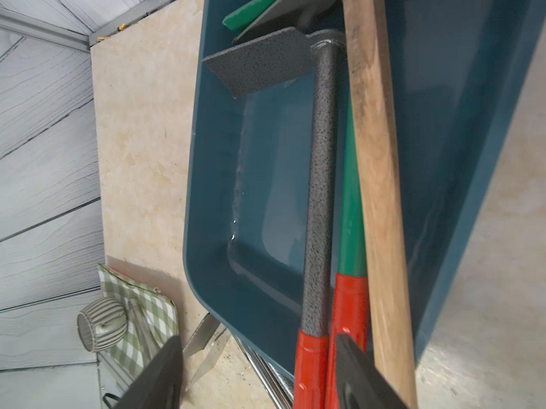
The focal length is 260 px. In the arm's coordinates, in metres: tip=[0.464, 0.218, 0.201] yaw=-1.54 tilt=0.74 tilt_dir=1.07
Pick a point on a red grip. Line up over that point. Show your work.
Red grip: at (313, 367)
Where the gripper would land: (355, 260)
Offset right in the picture ≈ -0.024 m
Offset up in the picture ≈ -0.080 m
Picture right, in the arm's axes = (cos(yaw), sin(yaw)) = (cos(-1.54), sin(-1.54)) = (0.031, -1.000)
Picture up, in the arm's axes = (-sin(yaw), cos(yaw)) = (1.000, 0.031)
Move = offset right × picture right + offset up × picture up = -0.024 × (0.031, -1.000) + (-0.080) × (1.000, 0.031) = (-0.081, 0.022) m
Goal = tip + move = (0.464, 0.218) + (-0.081, 0.022) = (0.383, 0.240) m
Distance to move = √((-0.081)² + 0.022²) = 0.084 m
Lined up before moving (within 0.02 m)? 0.084 ≥ 0.02, so no
